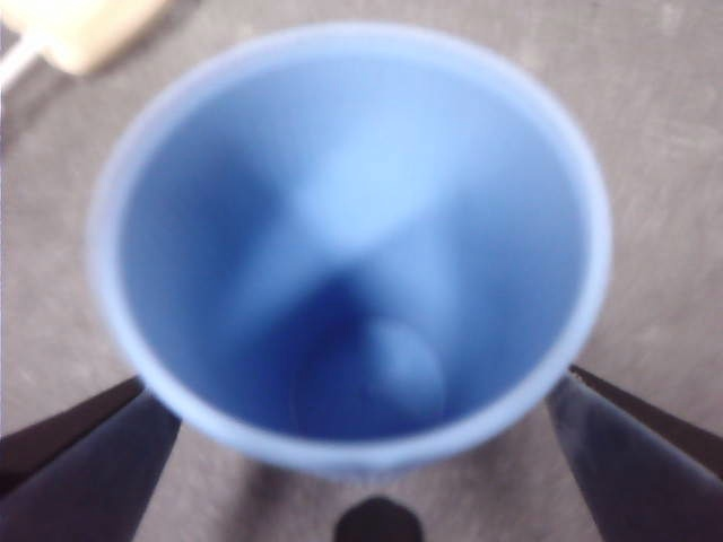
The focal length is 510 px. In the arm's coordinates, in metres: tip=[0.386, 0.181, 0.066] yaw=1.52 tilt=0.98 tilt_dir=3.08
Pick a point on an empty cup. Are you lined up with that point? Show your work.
Empty cup: at (350, 226)
Going straight down, the gripper lands at: (367, 414)
Error right in the picture ≈ -0.006 m
Error up in the picture ≈ 0.034 m
Picture right, in the arm's axes = (cos(yaw), sin(yaw)) = (cos(1.52), sin(1.52)) = (0.051, 0.999)
Picture up, in the arm's axes = (-sin(yaw), cos(yaw)) = (-0.999, 0.051)
Move = error right * picture right + error up * picture up = -0.006 * (0.051, 0.999) + 0.034 * (-0.999, 0.051) = (-0.034, -0.004) m
Goal = tip + move = (0.386, 0.181) + (-0.034, -0.004) = (0.352, 0.177) m
Length of the move = sqrt((-0.034)^2 + (-0.004)^2) = 0.034 m
Lined up (within 0.02 m)? 0.034 >= 0.02, so no
